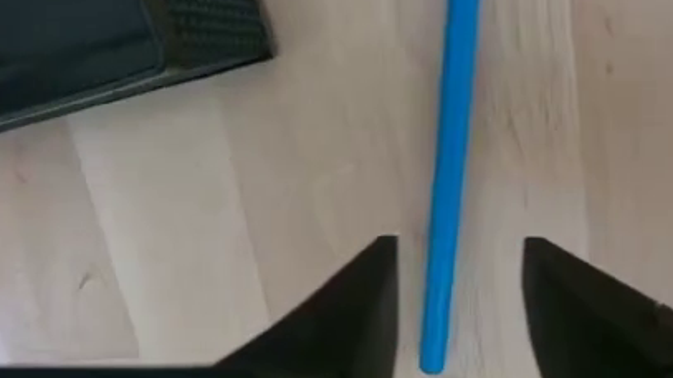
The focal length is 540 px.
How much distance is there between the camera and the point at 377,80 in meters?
0.145

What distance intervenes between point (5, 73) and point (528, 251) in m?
0.158

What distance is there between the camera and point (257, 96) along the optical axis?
15.5 centimetres

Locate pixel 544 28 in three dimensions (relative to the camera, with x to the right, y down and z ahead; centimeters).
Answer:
(5.4, -4.2, 13.1)

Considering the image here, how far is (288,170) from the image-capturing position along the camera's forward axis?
0.159 m

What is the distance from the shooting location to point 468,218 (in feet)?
0.497

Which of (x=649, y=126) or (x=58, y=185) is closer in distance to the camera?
(x=649, y=126)

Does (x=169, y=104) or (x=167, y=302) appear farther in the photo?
(x=167, y=302)

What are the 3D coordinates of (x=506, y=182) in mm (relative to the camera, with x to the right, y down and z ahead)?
(48, -2, 146)

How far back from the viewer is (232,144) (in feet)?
0.527

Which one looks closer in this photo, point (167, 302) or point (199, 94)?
point (199, 94)

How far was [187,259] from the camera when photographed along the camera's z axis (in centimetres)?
17.6

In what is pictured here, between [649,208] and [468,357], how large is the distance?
7.1 cm

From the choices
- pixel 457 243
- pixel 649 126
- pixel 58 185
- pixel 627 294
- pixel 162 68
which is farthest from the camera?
pixel 58 185

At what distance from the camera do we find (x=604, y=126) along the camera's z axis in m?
0.135

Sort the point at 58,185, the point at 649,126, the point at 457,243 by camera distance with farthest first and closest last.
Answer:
the point at 58,185 → the point at 457,243 → the point at 649,126

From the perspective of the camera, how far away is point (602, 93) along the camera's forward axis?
0.434ft

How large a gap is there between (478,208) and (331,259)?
4.7 cm

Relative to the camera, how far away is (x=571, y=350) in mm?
77

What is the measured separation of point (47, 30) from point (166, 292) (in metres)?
0.087

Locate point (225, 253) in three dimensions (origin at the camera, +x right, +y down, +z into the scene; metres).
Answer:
(-0.034, 0.020, 0.173)

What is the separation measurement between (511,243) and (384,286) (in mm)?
82

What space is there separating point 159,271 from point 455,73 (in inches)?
4.45
